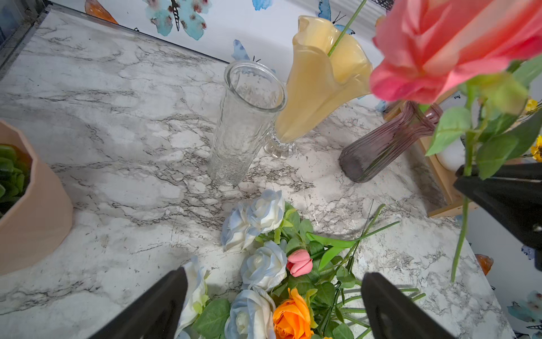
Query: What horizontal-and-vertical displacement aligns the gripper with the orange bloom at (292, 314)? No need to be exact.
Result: The move is 1 inch to the right and 6 inches down.
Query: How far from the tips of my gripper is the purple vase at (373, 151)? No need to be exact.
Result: Roughly 16 inches.
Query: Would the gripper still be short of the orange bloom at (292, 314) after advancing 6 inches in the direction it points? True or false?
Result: False
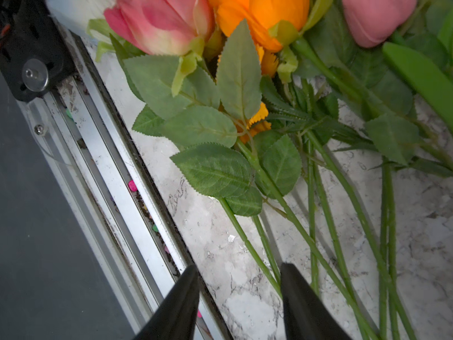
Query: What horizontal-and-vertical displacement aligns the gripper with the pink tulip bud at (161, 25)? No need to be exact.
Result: The move is 2 inches to the left and 4 inches up.
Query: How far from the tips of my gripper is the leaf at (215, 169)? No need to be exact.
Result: Roughly 3 inches.
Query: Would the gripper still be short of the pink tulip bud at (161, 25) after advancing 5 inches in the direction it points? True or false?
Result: False
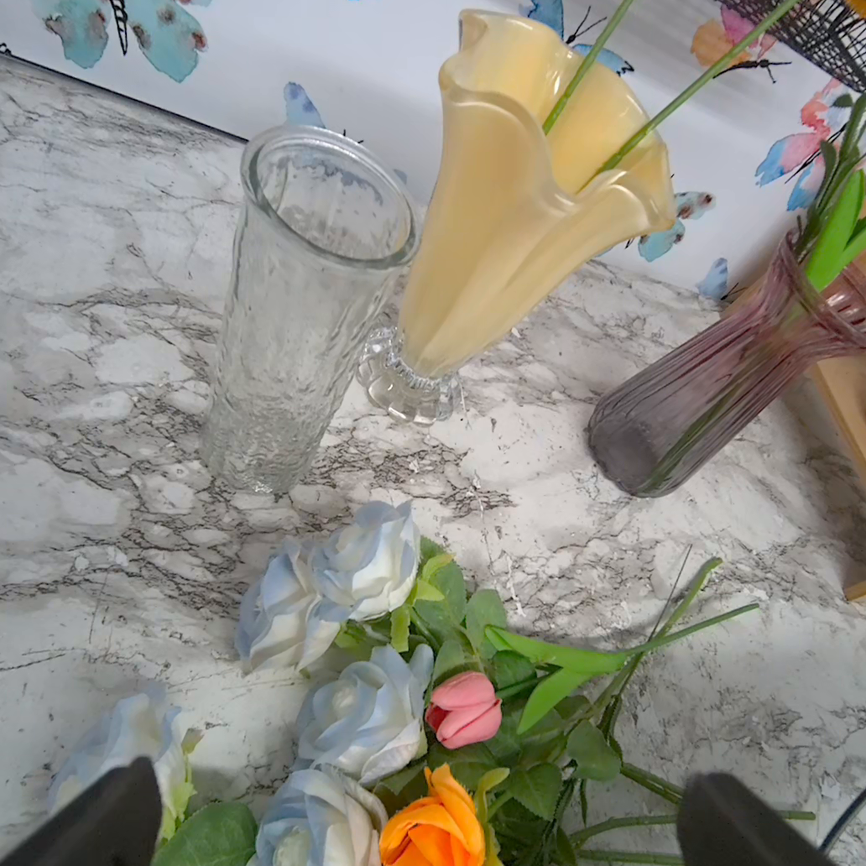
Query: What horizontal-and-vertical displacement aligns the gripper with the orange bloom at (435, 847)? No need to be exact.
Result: The move is 0 inches to the right and 6 inches down.
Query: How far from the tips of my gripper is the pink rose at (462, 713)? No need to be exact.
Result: Roughly 8 inches.
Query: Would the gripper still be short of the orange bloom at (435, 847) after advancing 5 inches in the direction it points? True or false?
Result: False
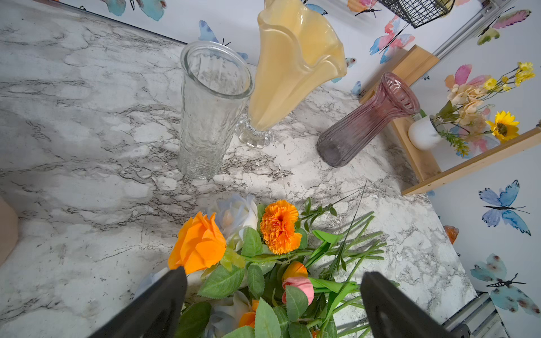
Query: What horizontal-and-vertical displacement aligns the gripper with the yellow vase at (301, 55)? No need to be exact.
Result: The move is 1 inch to the right and 4 inches up.
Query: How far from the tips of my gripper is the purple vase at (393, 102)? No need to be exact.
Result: Roughly 14 inches.
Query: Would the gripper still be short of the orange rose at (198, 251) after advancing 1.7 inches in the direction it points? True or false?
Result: True
